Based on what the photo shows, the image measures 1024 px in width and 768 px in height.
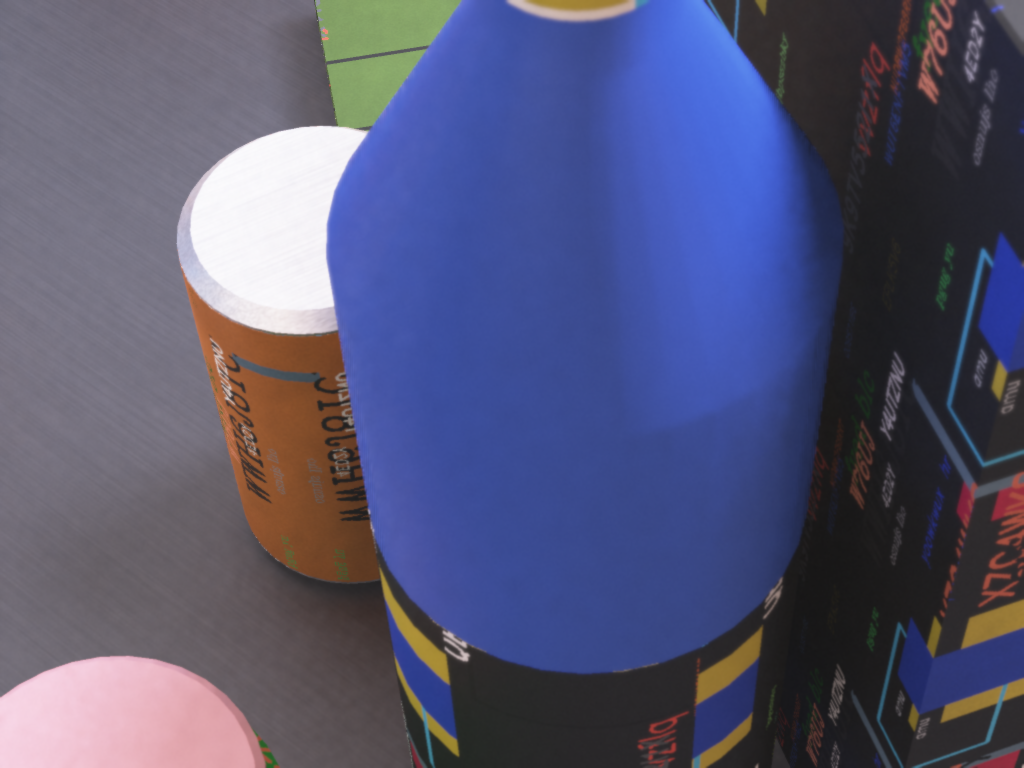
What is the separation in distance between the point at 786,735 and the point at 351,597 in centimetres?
12.7

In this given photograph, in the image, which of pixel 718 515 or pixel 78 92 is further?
pixel 78 92

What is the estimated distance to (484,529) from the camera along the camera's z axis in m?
0.362

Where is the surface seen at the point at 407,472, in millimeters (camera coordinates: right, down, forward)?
(-18, 15, 364)

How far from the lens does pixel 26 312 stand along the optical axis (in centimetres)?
65.0

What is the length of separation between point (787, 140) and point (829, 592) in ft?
0.511

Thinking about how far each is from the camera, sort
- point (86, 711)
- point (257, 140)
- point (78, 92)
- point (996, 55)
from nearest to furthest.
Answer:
point (996, 55) → point (86, 711) → point (257, 140) → point (78, 92)

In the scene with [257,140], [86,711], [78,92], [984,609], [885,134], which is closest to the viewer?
[885,134]

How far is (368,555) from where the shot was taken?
1.879 feet

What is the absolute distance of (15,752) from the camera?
0.441 meters

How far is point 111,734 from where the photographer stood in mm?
443

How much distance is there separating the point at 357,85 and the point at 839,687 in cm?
27.9

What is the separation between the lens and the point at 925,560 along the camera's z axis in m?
0.401

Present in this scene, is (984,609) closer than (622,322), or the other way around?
(622,322)

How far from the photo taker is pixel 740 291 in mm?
330

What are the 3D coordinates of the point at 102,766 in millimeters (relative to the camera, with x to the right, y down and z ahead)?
(-85, 80, 439)

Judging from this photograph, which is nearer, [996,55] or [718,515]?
[996,55]

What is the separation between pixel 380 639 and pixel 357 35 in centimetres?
21.2

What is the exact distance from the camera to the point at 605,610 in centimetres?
37.7

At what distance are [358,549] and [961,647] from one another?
0.665ft

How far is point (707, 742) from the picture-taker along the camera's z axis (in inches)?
17.09

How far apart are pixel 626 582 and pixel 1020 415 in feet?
0.241

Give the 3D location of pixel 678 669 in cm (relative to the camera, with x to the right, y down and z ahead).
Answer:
(3.2, 5.4, 40.1)
